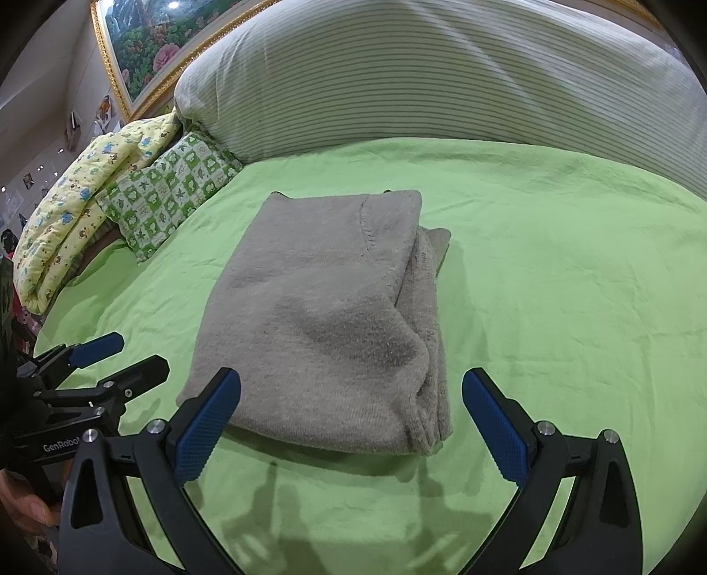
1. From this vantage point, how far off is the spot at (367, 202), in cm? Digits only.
28.3
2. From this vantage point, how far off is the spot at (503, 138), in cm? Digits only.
33.7
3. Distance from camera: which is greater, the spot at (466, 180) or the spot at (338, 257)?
spot at (466, 180)
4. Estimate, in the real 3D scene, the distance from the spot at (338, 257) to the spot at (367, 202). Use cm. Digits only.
8.7
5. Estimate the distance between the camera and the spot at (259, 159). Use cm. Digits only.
52.8
